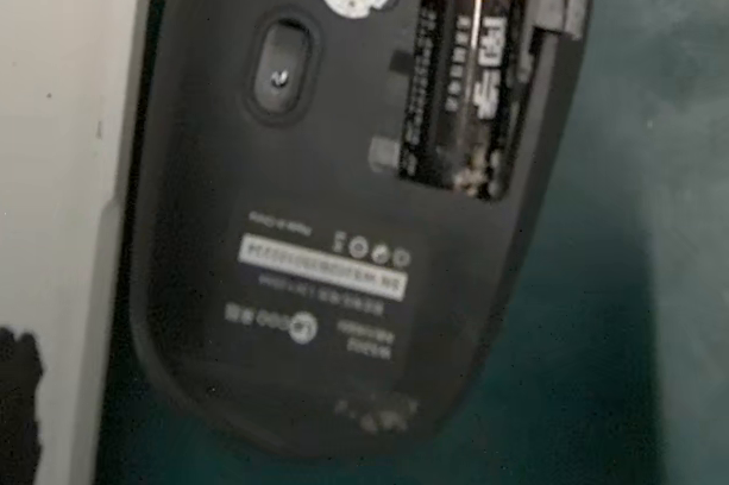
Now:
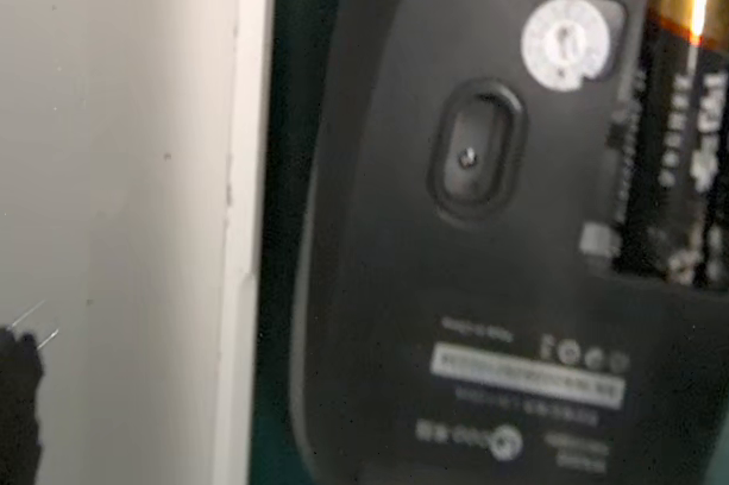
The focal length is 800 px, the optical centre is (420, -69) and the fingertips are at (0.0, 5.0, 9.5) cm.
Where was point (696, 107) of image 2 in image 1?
[477, 44]
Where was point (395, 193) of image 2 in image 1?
[208, 101]
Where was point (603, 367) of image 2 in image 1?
[388, 262]
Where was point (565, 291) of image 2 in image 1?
[355, 193]
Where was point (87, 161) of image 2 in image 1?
out of view
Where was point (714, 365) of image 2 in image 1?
[488, 266]
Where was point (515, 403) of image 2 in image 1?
[311, 291]
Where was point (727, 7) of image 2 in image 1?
out of view
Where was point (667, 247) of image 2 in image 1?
[452, 166]
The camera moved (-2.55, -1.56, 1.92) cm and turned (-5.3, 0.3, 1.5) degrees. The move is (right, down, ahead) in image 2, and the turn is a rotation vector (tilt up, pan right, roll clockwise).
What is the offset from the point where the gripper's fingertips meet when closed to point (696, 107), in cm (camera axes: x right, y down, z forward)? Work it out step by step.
Same point in image 1: (477, 44)
Lens distortion: small
Without the rotation = (477, 44) rotated by (5.3, -0.3, -1.5) degrees = (474, -32)
Parallax in x = 474 - 696 = -222 px
Pixels from centre = 474 - 420 = 54 px
Depth = (focal length · move right - pixels from centre · move ahead) / parallax = (800 · (-2.55) - 54 · 1.92) / (-222) = (-2040 - 103.68) / (-222) = -2143.68 / (-222) = 9.7 cm
Right of the camera = (x - centre x) · depth / focal length = (696 - 420) · 9.7 / 800 = 3.3 cm
Down from the camera = (y - centre y) · depth / focal length = (107 - (-69)) · 9.7 / 800 = 2.1 cm
Offset = (right, down, depth) - fingertips = (3.3, 2.1, 9.7) - (0.0, 5.0, 9.5) = (3.3, -2.9, 0.2) cm
If I closed now, would that point be between the fingertips? no
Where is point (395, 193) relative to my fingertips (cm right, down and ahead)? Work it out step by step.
Same point in image 1: (208, 101)
Lens distortion: small
Without the rotation = (208, 101) rotated by (5.3, -0.3, -1.5) degrees = (210, 31)
Parallax in x = 210 - 395 = -185 px
Pixels from centre = 210 - 420 = -210 px
Depth = (focal length · move right - pixels from centre · move ahead) / parallax = (800 · (-2.55) - (-210) · 1.92) / (-185) = (-2040 - (-403.2)) / (-185) = -1636.8 / (-185) = 8.8 cm
Right of the camera ≈ -0.3 cm
Down from the camera ≈ 2.7 cm
Offset = (right, down, depth) - fingertips = (-0.3, 2.7, 8.8) - (0.0, 5.0, 9.5) = (-0.3, -2.3, -0.7) cm
If I closed now, would that point be between the fingertips? no
